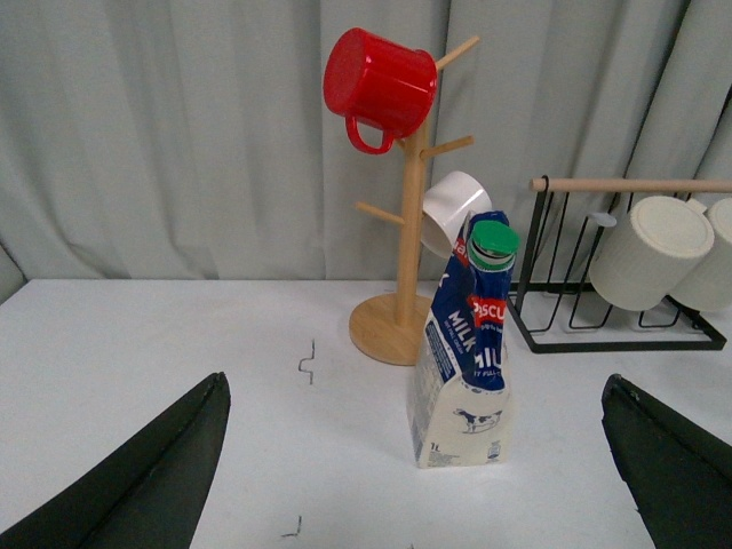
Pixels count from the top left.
Which way to the cup at (665, 237) from the tool tip, left or right? Use a full sentence.
To grasp the cup at (665, 237), the jaws have to slide right.
if the hand moves 20 cm straight ahead, does it still fall short of the wooden mug tree
yep
From fingertips to the red mug, what's the distance? Use a full sentence.
The gap from the gripper tips to the red mug is around 29.9 cm.
